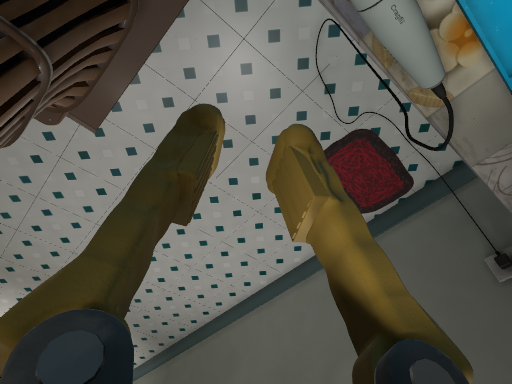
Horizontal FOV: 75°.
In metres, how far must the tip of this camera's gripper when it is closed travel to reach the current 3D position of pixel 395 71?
0.22

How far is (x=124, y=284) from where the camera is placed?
68mm

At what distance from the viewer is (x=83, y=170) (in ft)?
4.03

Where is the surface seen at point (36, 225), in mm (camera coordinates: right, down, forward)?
(-925, 141, 1407)

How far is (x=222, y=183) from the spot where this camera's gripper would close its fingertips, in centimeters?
116.3

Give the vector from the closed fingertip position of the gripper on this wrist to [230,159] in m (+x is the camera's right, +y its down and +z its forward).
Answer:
(-0.089, -0.101, 1.084)

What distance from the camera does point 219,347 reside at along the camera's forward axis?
1787 mm

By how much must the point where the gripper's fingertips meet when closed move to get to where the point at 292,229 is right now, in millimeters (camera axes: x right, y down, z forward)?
(16, 31, -21)

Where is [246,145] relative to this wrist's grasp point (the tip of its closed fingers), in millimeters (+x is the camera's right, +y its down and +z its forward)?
(-30, -146, 1047)

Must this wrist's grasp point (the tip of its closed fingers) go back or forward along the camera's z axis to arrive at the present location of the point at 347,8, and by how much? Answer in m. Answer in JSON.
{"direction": "forward", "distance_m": 0.122}

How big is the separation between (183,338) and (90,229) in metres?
1.03

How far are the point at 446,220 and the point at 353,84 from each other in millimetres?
598

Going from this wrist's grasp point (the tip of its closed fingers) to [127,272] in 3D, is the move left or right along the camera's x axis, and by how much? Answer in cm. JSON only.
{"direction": "left", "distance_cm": 2.3}

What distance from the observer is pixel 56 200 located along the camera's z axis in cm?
132.0

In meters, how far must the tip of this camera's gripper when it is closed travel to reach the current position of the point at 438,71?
0.21

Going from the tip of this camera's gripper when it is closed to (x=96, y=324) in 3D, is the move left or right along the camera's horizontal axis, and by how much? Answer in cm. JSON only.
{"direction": "left", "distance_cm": 2.3}

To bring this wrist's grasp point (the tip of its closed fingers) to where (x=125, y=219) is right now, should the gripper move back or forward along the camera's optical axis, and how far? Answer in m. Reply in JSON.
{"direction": "back", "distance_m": 0.057}

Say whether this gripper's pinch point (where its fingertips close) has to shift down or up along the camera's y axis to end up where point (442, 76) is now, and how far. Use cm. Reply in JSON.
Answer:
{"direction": "up", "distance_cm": 7.4}

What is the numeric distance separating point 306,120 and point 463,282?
71.6 centimetres

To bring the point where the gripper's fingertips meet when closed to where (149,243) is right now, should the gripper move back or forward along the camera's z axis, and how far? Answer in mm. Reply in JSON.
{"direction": "back", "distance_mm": 54}
